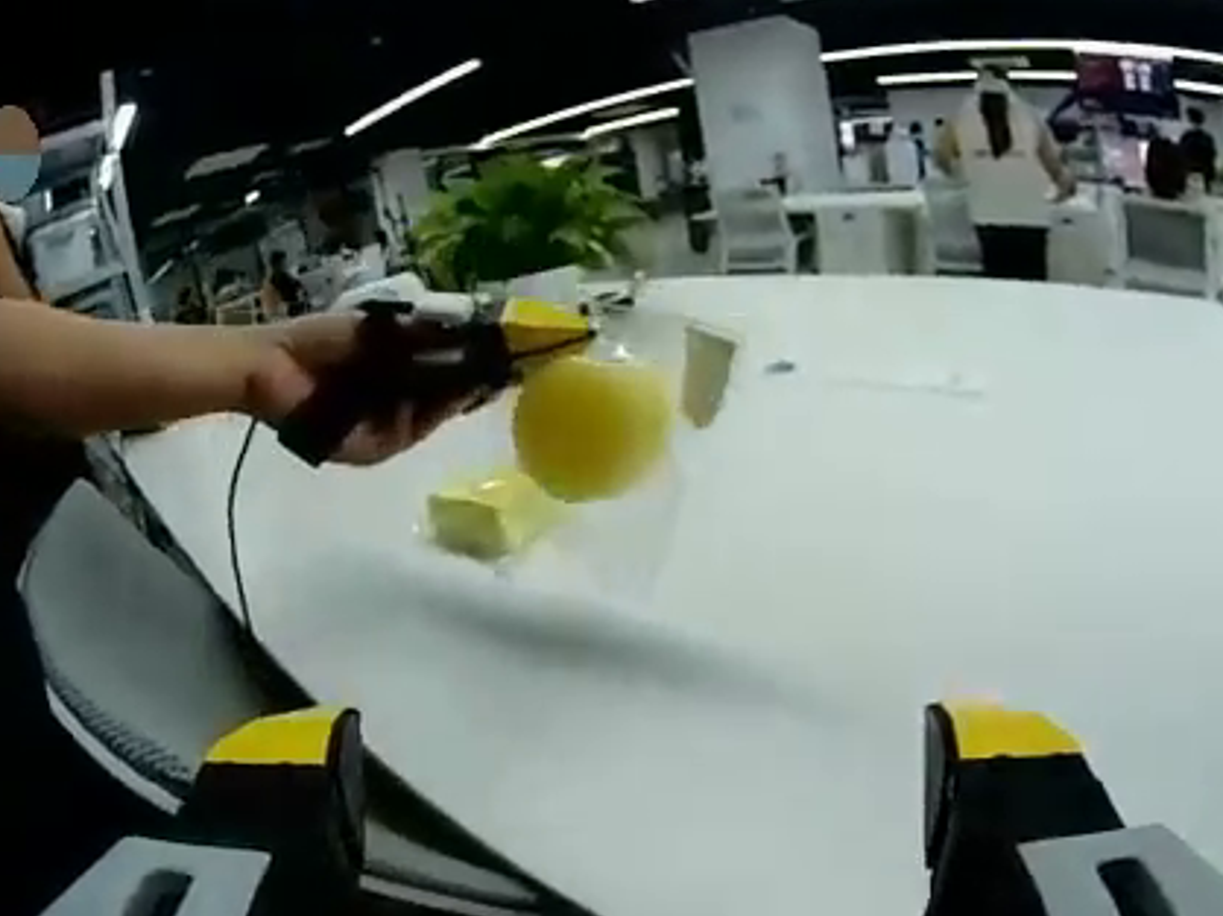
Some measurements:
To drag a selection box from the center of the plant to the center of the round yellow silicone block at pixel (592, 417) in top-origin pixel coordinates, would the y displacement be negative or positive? positive
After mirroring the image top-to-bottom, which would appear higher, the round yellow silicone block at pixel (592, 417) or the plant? the round yellow silicone block
